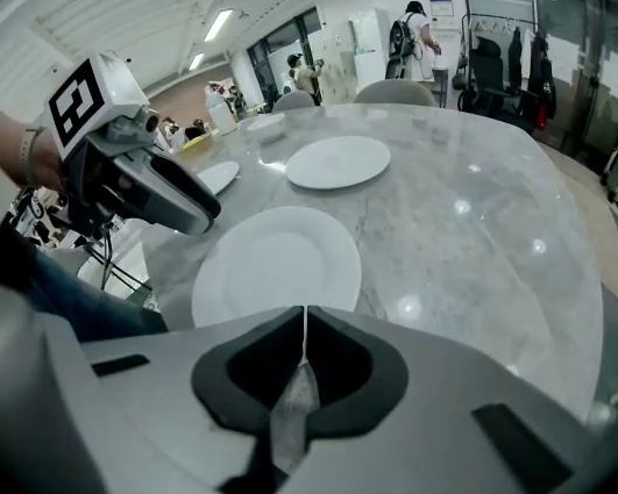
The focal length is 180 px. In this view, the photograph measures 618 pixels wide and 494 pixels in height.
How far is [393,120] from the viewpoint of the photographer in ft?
0.99

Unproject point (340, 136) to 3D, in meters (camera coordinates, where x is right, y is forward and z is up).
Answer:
(0.063, 0.301, 0.217)

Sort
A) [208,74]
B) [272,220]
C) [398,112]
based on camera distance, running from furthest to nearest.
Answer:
[208,74] > [398,112] > [272,220]

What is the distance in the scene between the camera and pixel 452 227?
0.14 metres

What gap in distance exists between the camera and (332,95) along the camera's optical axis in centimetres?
248.3

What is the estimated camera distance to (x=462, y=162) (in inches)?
6.98

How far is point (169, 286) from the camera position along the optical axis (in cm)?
17.9

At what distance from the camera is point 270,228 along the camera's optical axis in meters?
0.19

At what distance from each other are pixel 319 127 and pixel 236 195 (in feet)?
0.90

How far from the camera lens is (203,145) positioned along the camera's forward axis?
53.2cm

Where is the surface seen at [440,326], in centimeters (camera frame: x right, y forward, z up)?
(8.7, 9.9, -5.5)

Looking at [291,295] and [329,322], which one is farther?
[291,295]

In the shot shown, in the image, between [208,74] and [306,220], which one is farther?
[208,74]

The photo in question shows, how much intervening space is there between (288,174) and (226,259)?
0.14m

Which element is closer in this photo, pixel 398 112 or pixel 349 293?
pixel 349 293

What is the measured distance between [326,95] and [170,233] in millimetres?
3648

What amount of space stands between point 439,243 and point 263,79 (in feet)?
19.40

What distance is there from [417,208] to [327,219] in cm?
9.2

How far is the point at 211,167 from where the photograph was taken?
1.148 feet

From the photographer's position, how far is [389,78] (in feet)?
4.80

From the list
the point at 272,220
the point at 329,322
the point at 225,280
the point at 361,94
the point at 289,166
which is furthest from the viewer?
the point at 361,94

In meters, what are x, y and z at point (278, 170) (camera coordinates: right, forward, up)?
(-0.051, 0.273, 0.128)

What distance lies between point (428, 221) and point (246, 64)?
6401mm
